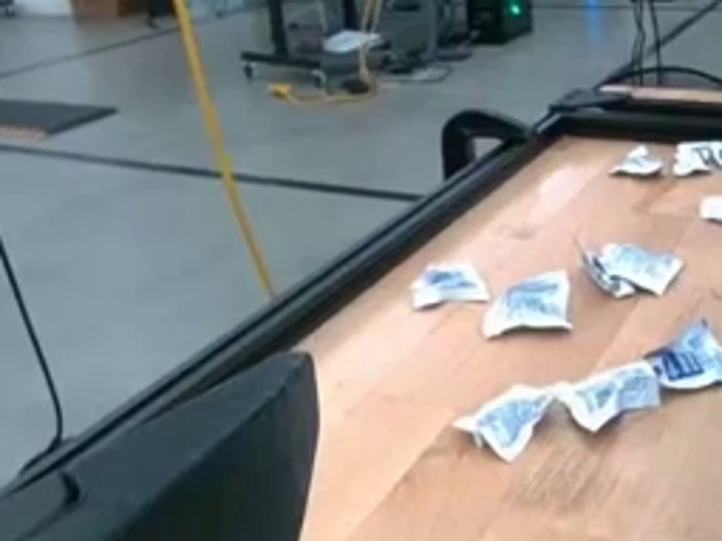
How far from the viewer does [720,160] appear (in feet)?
2.31

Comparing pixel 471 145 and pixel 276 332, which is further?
pixel 471 145

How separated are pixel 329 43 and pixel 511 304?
3.33 m

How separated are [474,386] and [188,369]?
149mm

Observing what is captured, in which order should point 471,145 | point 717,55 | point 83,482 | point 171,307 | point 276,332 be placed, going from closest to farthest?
1. point 83,482
2. point 276,332
3. point 471,145
4. point 171,307
5. point 717,55

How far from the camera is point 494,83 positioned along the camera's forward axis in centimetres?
348.0

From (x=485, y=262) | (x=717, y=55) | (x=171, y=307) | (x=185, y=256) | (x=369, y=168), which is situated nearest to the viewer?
(x=485, y=262)

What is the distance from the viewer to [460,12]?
402.0 cm

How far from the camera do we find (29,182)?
121.30 inches

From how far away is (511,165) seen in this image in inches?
29.16

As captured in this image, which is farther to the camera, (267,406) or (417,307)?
(417,307)

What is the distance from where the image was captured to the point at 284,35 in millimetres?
4027

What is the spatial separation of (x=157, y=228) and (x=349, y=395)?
220.8 centimetres

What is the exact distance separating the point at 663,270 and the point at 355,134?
2.59 m

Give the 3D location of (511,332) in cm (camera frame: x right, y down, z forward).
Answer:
(8.4, 3.4, 50.4)

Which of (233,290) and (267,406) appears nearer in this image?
(267,406)

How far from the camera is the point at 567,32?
4078 millimetres

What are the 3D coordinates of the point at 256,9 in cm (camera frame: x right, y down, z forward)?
(-49.8, -127.9, 458.1)

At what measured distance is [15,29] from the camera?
4.85 metres

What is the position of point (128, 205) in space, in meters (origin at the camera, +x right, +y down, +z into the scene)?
(-0.653, -0.193, 2.793)

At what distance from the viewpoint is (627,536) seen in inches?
13.76

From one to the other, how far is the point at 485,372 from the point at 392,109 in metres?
2.91

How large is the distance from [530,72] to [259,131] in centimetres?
110.3
